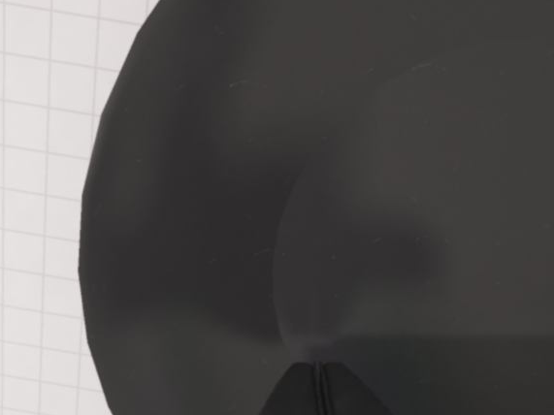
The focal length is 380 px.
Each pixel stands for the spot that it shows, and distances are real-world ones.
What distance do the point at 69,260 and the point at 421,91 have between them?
12.5cm

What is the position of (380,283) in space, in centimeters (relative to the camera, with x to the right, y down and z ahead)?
(3.3, 2.4, 12.4)

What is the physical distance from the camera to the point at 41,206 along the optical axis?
0.126m

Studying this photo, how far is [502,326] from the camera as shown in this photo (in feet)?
0.414

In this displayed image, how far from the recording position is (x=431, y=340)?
0.128 metres

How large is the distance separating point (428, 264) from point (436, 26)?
70 mm

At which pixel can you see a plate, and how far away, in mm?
(344, 197), 118 mm

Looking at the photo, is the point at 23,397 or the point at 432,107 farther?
the point at 23,397

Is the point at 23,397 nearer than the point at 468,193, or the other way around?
the point at 468,193

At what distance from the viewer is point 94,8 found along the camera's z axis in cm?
11.1

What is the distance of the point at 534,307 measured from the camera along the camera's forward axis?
0.408 ft

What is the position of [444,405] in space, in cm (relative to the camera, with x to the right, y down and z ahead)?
(5.8, 6.8, 13.4)

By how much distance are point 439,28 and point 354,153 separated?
4.1cm

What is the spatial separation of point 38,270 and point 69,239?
0.017m

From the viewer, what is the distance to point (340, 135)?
0.372 feet

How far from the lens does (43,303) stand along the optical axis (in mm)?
134

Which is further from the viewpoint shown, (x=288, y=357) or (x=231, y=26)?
(x=288, y=357)

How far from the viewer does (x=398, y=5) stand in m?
0.100
